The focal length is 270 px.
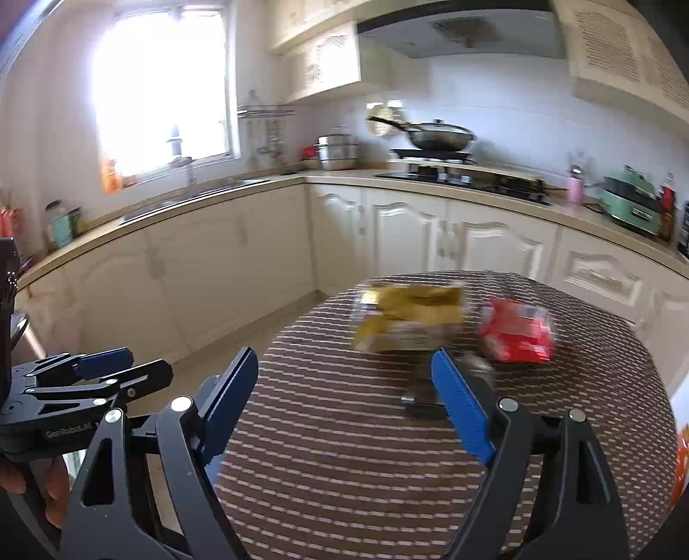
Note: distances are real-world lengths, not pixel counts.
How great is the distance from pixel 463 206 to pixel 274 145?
1.47 meters

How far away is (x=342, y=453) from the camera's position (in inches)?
7.29

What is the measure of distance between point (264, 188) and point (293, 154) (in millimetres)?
818

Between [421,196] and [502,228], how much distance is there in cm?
33.1

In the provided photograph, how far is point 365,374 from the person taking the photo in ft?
0.87

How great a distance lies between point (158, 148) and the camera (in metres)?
1.26

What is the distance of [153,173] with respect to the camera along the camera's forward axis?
121.4 centimetres

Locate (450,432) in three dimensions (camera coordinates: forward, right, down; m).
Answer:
(0.192, 0.094, 0.131)

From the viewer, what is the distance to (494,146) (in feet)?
3.55

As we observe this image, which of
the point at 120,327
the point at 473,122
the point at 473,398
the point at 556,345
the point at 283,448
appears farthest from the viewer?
the point at 473,122

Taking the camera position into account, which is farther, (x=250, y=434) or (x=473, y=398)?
(x=250, y=434)

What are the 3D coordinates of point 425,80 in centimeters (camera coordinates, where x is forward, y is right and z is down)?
(116.9, 48.0, -117.5)

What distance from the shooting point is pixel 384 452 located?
184mm

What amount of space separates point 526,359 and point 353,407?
189 mm

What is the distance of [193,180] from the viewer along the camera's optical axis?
1311 millimetres

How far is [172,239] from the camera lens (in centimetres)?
96.1

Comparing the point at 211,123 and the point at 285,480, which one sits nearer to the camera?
the point at 285,480
